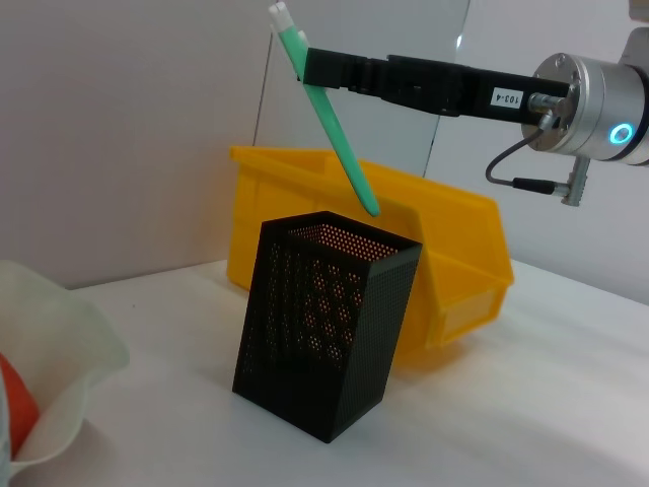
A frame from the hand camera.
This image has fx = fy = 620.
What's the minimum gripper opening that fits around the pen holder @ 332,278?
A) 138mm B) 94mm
B) 94mm
